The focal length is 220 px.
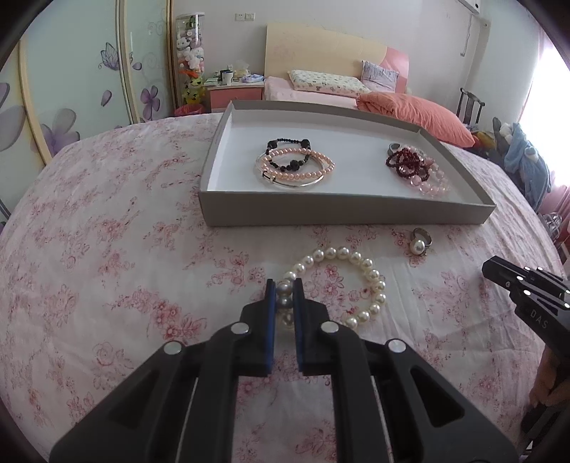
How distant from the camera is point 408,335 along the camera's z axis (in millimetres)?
117

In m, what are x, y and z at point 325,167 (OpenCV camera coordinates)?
(0.043, -0.068, 0.219)

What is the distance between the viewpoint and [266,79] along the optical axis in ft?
5.249

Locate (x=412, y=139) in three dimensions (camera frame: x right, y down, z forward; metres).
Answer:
(0.227, -0.164, 0.314)

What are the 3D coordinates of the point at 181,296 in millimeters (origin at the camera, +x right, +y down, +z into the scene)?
(-65, 40, 124)

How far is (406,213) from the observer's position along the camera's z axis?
0.546 feet

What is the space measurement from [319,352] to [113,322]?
131 mm

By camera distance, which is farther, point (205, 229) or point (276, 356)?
point (205, 229)

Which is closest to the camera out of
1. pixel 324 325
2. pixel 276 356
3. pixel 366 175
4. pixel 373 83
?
pixel 324 325

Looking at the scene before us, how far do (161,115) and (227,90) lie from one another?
60.9cm

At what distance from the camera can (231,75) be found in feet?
4.827

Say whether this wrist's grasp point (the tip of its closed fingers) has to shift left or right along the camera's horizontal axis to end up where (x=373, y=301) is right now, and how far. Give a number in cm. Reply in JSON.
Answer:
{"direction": "right", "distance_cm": 6.0}

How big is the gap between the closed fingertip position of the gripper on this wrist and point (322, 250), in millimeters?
44

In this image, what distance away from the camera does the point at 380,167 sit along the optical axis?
0.787 feet

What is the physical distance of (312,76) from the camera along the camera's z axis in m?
1.470

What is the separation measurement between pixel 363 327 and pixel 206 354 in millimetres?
97

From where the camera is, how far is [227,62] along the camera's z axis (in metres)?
1.523

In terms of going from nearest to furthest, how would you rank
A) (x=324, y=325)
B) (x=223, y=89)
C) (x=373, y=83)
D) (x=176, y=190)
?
(x=324, y=325)
(x=176, y=190)
(x=223, y=89)
(x=373, y=83)

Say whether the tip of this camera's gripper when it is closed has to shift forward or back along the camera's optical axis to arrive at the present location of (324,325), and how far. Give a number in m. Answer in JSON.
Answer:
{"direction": "back", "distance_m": 0.052}

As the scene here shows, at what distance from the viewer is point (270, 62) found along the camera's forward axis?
1.529 metres

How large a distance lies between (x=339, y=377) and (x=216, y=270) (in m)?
0.106

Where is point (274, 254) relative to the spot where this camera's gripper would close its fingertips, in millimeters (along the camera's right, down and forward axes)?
(-7, -20, 21)

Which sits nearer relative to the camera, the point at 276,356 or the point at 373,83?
the point at 276,356

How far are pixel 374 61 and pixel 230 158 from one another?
228.4 cm

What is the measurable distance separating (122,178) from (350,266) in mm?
253

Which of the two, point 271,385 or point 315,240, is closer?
point 271,385

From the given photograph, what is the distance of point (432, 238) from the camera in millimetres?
175
